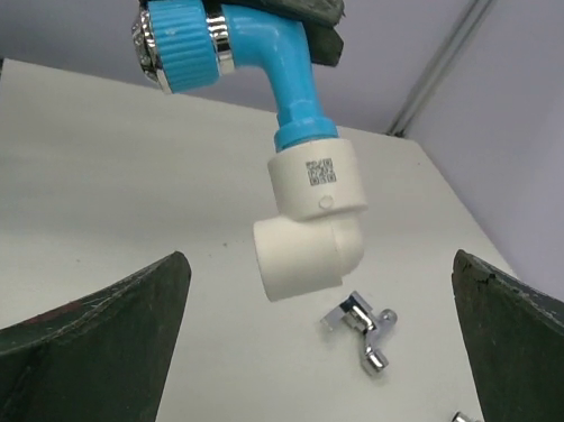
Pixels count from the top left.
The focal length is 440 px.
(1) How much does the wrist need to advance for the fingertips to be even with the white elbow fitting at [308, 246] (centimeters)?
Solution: ~1.6 cm
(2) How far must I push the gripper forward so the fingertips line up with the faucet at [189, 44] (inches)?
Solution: ~3.3 in
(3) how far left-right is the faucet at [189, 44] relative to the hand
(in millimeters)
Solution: left 54 mm
